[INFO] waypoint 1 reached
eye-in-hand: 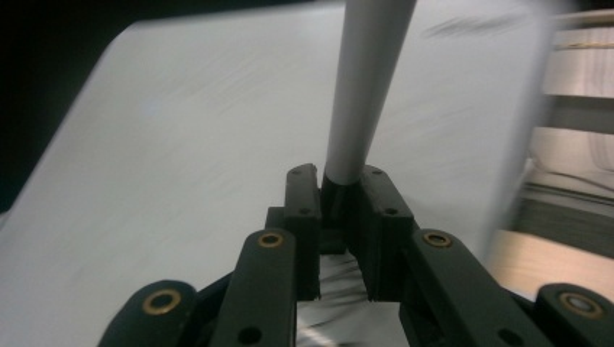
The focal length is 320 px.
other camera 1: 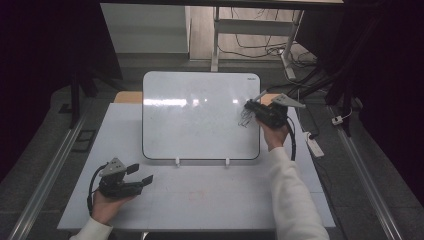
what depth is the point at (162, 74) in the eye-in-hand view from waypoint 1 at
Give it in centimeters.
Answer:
24.3 cm
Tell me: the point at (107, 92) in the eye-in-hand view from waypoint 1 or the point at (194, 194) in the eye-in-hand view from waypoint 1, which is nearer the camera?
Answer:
The point at (194, 194) in the eye-in-hand view from waypoint 1
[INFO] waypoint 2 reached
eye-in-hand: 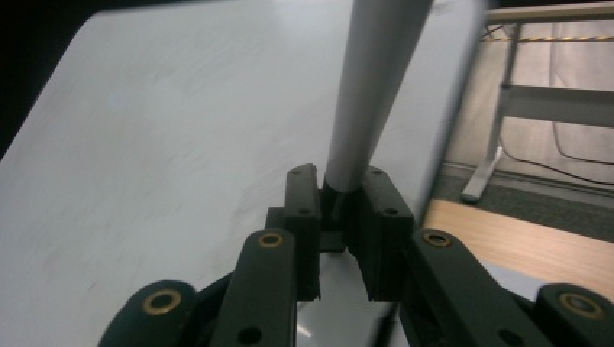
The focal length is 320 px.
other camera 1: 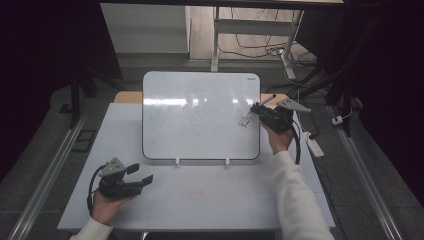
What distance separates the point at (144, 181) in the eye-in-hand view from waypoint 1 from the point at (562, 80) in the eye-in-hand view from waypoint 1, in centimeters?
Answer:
191.9 cm
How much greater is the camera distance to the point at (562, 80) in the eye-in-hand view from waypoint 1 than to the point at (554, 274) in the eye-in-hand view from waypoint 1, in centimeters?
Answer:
121.8 cm
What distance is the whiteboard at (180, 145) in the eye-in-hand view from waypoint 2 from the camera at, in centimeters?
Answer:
18.4 cm
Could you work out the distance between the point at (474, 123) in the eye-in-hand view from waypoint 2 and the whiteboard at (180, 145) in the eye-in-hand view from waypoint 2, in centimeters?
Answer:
213.3 cm
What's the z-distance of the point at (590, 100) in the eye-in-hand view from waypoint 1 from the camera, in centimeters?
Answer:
122.7 cm
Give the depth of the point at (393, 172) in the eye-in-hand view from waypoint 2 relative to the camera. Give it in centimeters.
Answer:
11.8 cm
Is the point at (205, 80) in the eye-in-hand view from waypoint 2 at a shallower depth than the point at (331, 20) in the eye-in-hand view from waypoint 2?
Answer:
No
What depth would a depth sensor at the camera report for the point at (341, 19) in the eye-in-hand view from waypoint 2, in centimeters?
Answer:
15.9 cm
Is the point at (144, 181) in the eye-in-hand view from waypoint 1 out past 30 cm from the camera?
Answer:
No
